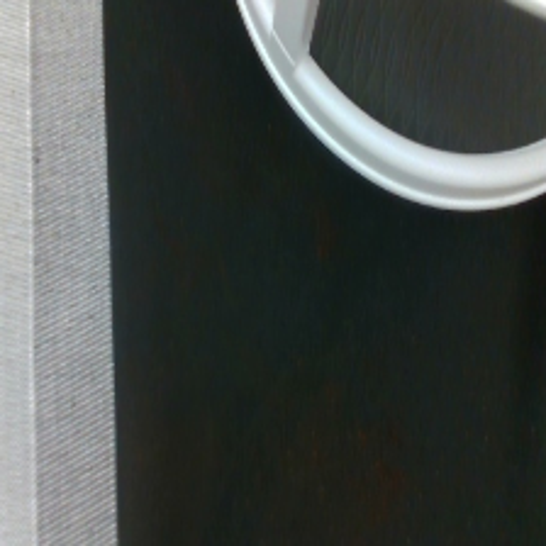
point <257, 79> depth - 360 millimetres
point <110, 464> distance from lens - 325 millimetres
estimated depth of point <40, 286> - 334 millimetres
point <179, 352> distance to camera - 335 millimetres
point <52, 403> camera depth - 327 millimetres
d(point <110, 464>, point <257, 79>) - 169 millimetres
